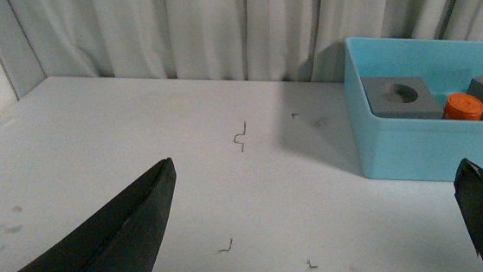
Question: Which of the blue box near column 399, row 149 and the round hollow is closer to the fingertips?
Answer: The blue box.

